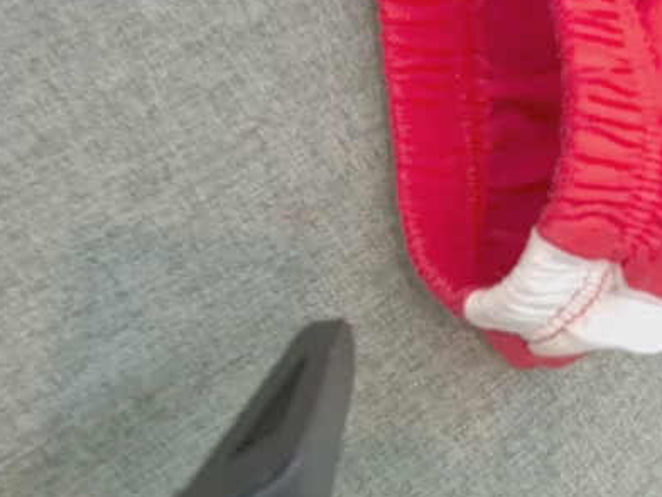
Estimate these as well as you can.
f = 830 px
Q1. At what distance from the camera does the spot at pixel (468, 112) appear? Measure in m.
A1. Roughly 0.145 meters.

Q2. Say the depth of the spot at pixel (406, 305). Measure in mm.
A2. About 149 millimeters.

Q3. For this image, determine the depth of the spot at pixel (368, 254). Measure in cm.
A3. 14.8 centimeters or so.

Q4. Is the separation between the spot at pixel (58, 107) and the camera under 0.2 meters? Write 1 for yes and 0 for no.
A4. 1

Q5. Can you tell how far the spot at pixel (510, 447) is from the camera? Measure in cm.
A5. It's roughly 15.2 centimeters from the lens.

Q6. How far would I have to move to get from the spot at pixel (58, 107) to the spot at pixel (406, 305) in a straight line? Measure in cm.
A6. They're about 6.4 centimeters apart.

